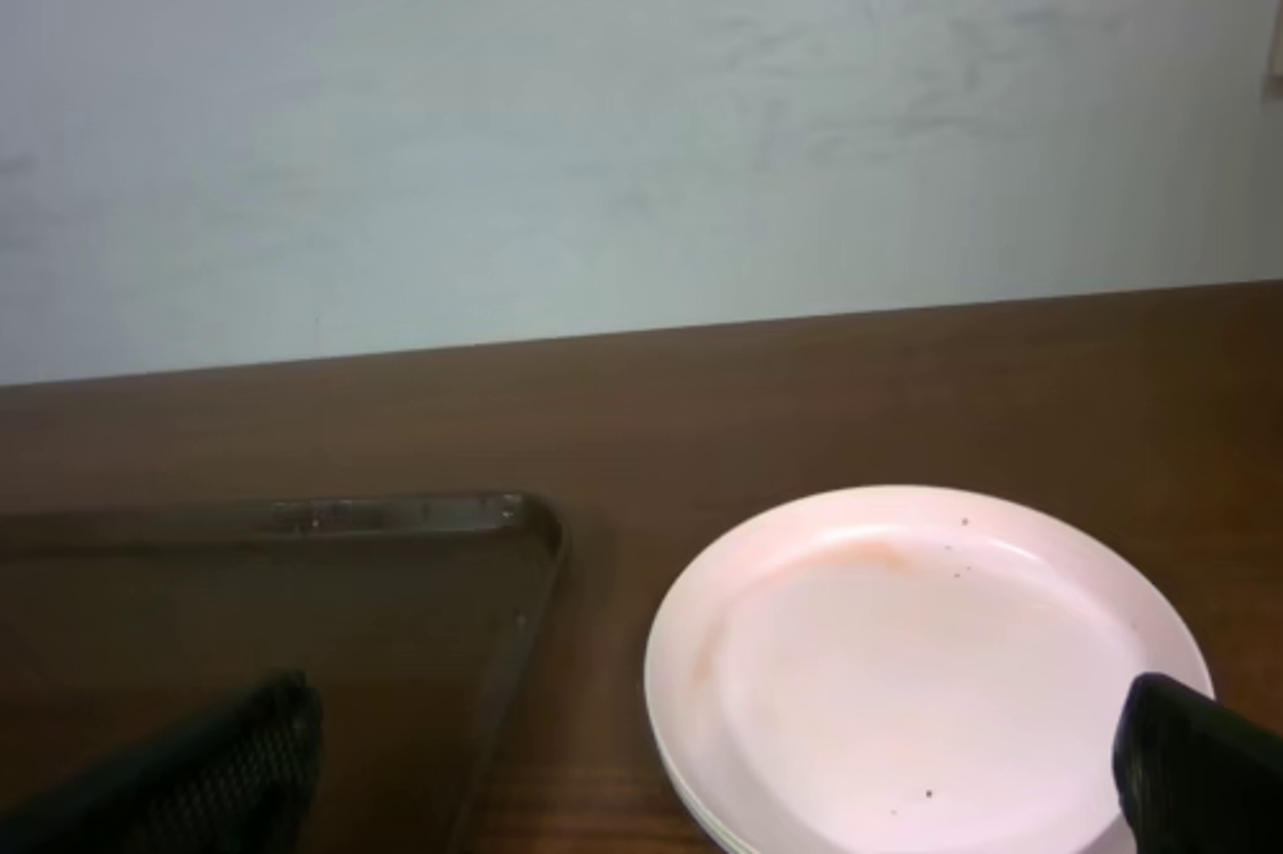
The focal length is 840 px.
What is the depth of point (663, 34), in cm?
52.9
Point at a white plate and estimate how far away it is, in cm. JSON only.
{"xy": [907, 632], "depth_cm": 32.6}
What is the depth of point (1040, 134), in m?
0.545
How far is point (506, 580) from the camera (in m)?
0.391
